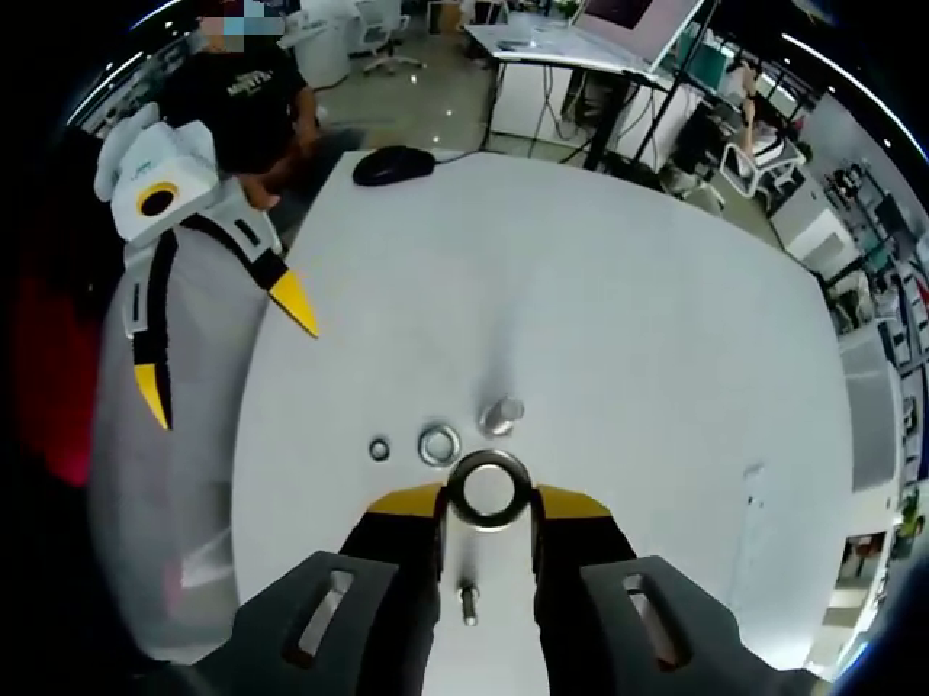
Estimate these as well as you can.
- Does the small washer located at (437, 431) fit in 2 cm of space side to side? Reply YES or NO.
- NO
